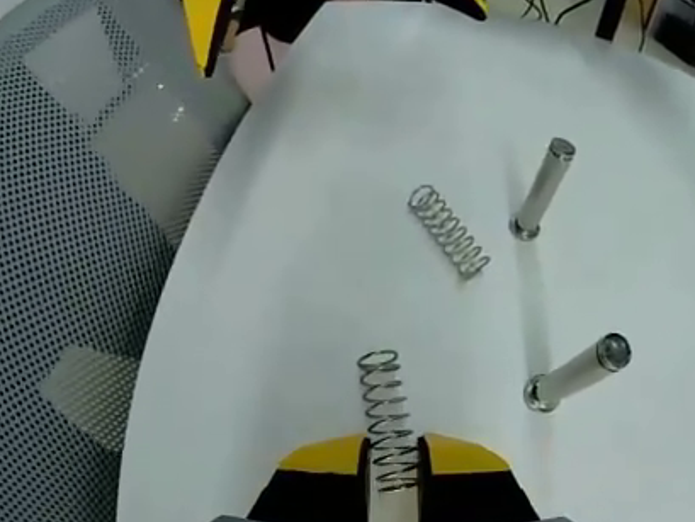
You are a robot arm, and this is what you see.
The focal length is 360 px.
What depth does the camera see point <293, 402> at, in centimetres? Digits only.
13.7
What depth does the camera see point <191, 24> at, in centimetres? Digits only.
11.2
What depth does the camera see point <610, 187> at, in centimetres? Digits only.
19.3
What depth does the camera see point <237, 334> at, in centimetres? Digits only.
15.5
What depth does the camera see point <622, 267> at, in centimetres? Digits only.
15.9
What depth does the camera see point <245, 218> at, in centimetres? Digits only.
19.3
